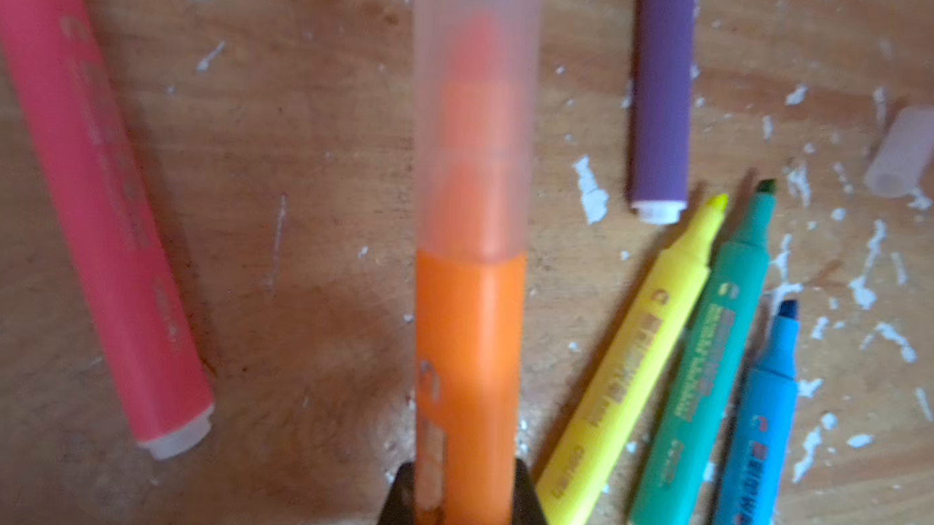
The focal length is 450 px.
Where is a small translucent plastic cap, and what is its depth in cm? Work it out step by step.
Location: (910, 143)
Opposite edges: (883, 197), (929, 106)
Apparent size = sqrt((929 - 883)^2 + (197 - 106)^2) = 102 px
Physical size ≈ 3.9 cm
Depth = focal length * physical size / apparent size = 450 * 3.9 / 102 = 17.2 cm
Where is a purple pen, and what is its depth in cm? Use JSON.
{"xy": [661, 126], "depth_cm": 13.7}
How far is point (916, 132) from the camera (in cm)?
18.3
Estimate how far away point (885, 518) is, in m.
0.19
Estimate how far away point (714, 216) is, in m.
0.15
